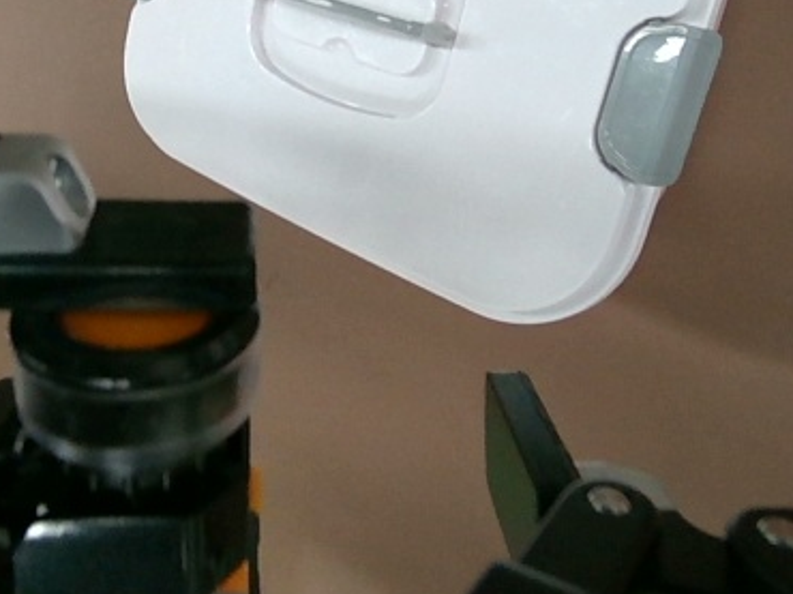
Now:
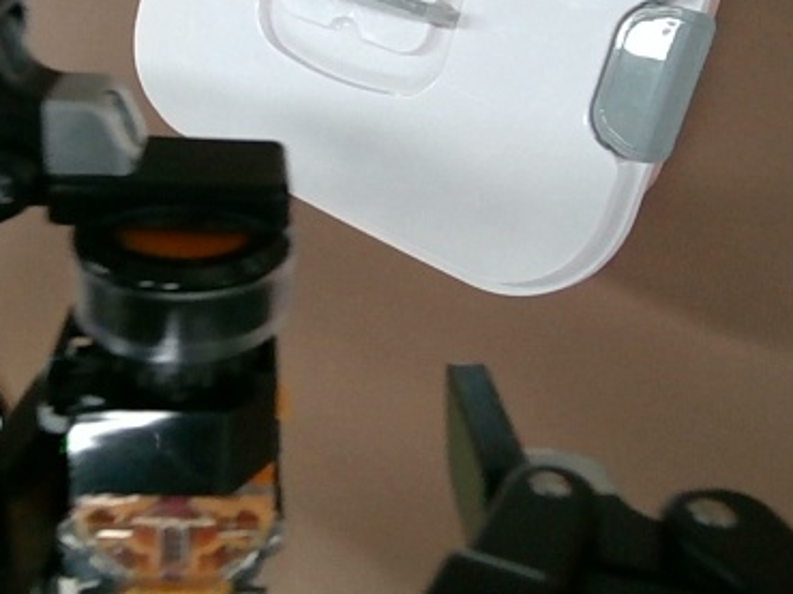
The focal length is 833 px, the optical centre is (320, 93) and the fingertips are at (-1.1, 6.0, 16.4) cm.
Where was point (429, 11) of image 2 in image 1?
[425, 32]
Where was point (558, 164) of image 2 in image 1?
[563, 187]
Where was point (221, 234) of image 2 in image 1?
[181, 315]
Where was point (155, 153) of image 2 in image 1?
[103, 223]
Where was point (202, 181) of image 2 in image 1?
[156, 256]
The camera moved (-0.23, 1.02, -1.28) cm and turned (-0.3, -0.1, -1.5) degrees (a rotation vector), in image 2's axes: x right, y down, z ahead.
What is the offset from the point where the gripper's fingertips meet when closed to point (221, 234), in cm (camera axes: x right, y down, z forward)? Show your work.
In image 1: (181, 315)
Lens distortion: small
With the camera's turn undone = (181, 315) rotated by (0.3, 0.1, 1.5) degrees = (177, 307)
Parallax in y = 307 − 234 = 73 px
Pixels from centre = 307 − 93 = 214 px
Depth = (focal length × move down − pixels from centre × move ahead) ÷ parallax = (833 × 1.02 − 214 × (-1.28)) ÷ 73 = (849.66 − (-273.92)) ÷ 73 = 1123.58 ÷ 73 = 15.4 cm
Right of the camera = (x − centre x) × depth ÷ focal length = (221 − 320) × 15.4 ÷ 833 = -1.8 cm
Down from the camera = (y − centre y) × depth ÷ focal length = (234 − 93) × 15.4 ÷ 833 = 2.6 cm
From the fingertips = (right, down, depth) − fingertips = (-1.8, 2.6, 15.4) − (-1.1, 6.0, 16.4) = (-0.7, -3.4, -1.0) cm
Between the fingers? no
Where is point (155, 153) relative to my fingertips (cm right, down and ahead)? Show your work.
In image 1: (103, 223)
Lens distortion: small
With the camera's turn undone = (103, 223) rotated by (0.3, 0.1, 1.5) degrees = (101, 213)
Parallax in y = 213 − 153 = 60 px
Pixels from centre = 213 − 93 = 120 px
Depth = (focal length × move down − pixels from centre × move ahead) ÷ parallax = (833 × 1.02 − 120 × (-1.28)) ÷ 60 = (849.66 − (-153.6)) ÷ 60 = 1003.26 ÷ 60 = 16.7 cm
Right of the camera = (x − centre x) × depth ÷ focal length = (155 − 320) × 16.7 ÷ 833 = -3.3 cm
Down from the camera = (y − centre y) × depth ÷ focal length = (153 − 93) × 16.7 ÷ 833 = 1.2 cm
From the fingertips = (right, down, depth) − fingertips = (-3.3, 1.2, 16.7) − (-1.1, 6.0, 16.4) = (-2.2, -4.8, 0.3) cm
Between the fingers? no
